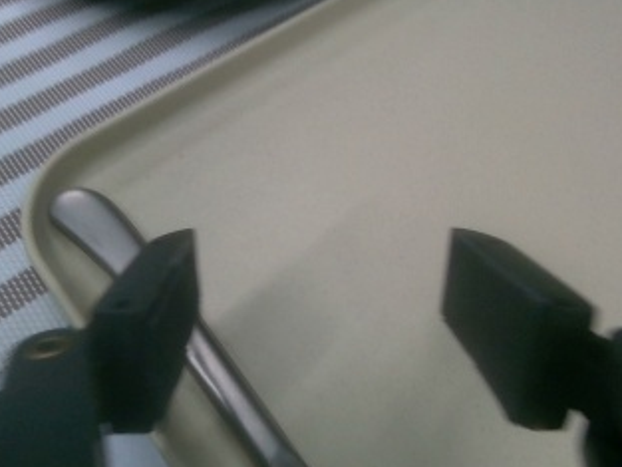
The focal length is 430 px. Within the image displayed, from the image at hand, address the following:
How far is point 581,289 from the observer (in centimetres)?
15.8

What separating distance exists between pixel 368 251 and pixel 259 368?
0.178 ft

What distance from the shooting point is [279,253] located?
0.15 m

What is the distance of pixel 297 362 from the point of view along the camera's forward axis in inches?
5.27

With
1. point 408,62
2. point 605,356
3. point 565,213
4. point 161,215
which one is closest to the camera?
point 605,356

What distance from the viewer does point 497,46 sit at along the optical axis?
8.10 inches

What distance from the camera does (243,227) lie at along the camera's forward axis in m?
0.15

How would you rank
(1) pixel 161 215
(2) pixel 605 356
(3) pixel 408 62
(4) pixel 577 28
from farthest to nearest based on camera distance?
(4) pixel 577 28 > (3) pixel 408 62 > (1) pixel 161 215 > (2) pixel 605 356

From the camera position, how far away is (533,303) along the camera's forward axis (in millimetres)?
73

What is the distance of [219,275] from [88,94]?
0.10 m

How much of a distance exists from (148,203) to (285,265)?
0.05 meters

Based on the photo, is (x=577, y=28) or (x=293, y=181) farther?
(x=577, y=28)

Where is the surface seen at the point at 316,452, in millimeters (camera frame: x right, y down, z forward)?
(2, 63, 125)

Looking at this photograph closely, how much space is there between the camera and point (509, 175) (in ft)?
0.57

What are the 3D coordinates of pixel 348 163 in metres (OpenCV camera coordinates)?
(0.014, -0.026, 0.166)

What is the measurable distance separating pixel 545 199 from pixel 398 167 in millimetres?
58

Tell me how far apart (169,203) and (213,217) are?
1.6 centimetres

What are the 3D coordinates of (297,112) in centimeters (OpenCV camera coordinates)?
(-0.6, -4.8, 17.2)

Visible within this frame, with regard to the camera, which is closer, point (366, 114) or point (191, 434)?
point (191, 434)

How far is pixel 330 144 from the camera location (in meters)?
0.17

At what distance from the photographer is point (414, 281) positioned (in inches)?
5.92

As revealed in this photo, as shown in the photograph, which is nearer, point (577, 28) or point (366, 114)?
point (366, 114)
